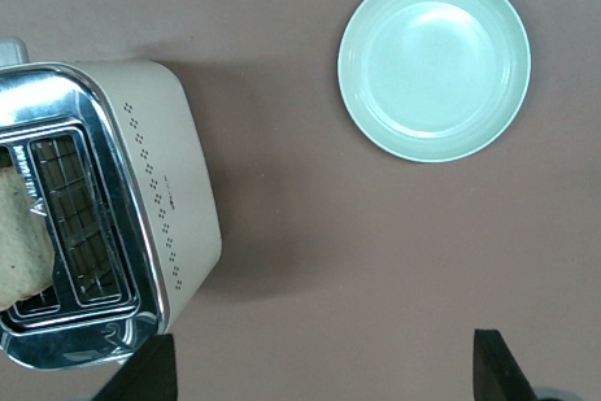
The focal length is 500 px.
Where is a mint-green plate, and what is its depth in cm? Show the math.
Location: (356, 82)
Edge pixels: (347, 109), (521, 22)
Size in the image = sqrt((521 - 347)**2 + (109 - 22)**2) = 195 px
Actual size ~ 19.9 cm
Depth = focal length * actual size / size in the image = 500 * 19.9 / 195 = 51.0 cm
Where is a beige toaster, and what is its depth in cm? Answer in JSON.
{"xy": [160, 173], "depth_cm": 43.1}
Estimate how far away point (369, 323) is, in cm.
60.0
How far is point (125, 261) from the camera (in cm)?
39.7
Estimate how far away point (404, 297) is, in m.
0.593
